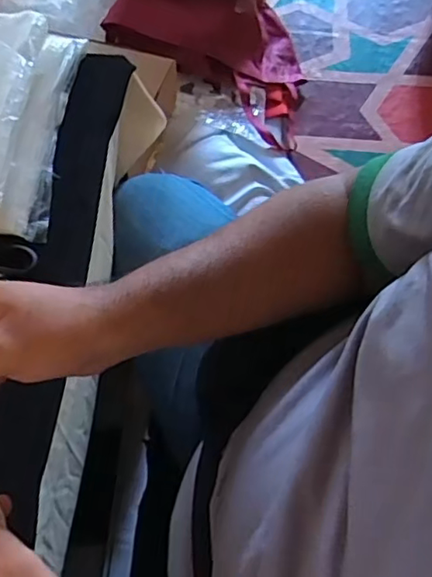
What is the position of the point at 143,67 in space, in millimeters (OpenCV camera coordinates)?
(-134, -405, 1066)

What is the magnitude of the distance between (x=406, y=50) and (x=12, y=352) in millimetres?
1354

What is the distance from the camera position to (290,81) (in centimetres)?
132.0

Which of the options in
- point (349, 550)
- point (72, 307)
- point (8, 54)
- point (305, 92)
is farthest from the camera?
point (305, 92)

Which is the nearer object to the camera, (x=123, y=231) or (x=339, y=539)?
(x=339, y=539)

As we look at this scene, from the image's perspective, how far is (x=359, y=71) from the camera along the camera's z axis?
1386mm

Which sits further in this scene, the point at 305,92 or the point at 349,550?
the point at 305,92

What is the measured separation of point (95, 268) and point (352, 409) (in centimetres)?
35.5

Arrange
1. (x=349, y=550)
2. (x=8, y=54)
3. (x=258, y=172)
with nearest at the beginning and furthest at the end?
(x=349, y=550)
(x=8, y=54)
(x=258, y=172)

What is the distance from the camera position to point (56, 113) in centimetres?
58.3

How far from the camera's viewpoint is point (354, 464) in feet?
1.055

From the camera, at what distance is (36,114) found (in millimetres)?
569

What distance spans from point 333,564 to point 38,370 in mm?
197

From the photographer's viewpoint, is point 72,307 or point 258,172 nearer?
point 72,307

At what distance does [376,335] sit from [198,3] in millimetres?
1014

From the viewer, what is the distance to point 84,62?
62.4 centimetres

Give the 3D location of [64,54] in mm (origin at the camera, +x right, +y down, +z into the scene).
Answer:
(-159, -246, 610)

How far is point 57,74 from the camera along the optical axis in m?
0.597

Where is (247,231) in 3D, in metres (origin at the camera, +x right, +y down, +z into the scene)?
(0.023, -0.042, 0.427)

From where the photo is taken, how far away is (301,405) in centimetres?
37.9

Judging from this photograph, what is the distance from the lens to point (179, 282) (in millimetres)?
399

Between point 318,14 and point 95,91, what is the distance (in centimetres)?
105.7

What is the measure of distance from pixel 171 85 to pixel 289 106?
30.4 centimetres
